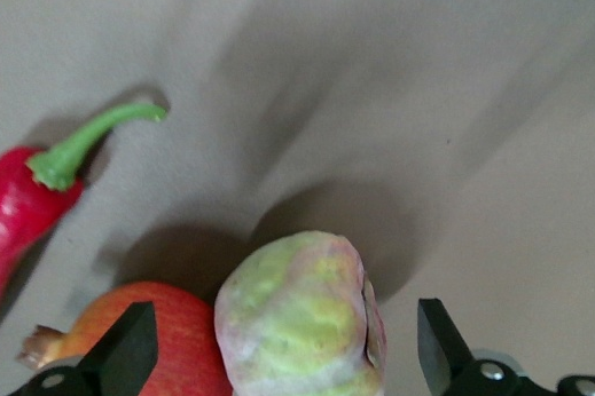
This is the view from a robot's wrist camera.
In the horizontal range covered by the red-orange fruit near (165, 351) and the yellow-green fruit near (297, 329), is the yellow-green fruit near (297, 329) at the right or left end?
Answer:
right
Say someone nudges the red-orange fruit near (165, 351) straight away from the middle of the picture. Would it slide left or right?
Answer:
left
